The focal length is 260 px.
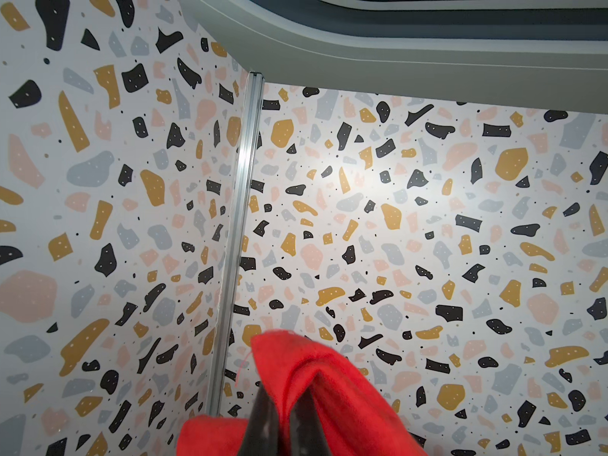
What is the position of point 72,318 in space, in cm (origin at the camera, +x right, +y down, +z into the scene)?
(-30.0, 10.9, 30.8)

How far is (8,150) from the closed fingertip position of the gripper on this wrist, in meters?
0.340

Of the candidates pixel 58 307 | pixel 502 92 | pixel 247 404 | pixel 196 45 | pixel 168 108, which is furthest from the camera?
pixel 247 404

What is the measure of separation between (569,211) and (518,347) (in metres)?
0.283

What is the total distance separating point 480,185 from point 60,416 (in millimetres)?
809

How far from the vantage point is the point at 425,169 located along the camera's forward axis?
593 mm

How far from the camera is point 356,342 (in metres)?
0.636

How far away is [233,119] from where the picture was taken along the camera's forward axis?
58.6 centimetres

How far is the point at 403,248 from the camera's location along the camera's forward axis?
1.995ft

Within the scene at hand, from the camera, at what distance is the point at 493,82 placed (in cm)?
48.5

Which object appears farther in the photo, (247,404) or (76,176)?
(247,404)

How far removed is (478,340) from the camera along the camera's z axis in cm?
58.9

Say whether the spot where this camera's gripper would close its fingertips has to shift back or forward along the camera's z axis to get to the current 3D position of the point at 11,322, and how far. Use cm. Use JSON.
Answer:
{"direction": "forward", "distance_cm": 15.5}

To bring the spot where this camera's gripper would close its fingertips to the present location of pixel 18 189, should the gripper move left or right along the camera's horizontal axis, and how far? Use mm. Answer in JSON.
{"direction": "left", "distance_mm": 285}

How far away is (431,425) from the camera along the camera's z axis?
0.614 meters

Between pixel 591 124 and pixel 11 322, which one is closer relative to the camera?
pixel 11 322

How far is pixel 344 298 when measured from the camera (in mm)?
635

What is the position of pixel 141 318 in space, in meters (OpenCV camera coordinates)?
(-0.281, 0.146, 0.418)

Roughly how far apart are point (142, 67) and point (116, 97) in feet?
0.209

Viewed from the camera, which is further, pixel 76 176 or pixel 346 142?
pixel 346 142

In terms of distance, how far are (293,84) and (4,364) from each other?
653 mm

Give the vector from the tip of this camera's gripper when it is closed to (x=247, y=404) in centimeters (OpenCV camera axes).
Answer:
(-15.5, 41.0, 60.3)

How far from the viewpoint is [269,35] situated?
0.451 meters

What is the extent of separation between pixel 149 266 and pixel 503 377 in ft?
2.506

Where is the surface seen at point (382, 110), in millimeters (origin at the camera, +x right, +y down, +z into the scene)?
(174, -245, 600)

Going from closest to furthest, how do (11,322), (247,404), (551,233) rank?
(11,322) < (551,233) < (247,404)

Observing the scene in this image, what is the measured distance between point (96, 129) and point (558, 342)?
898mm
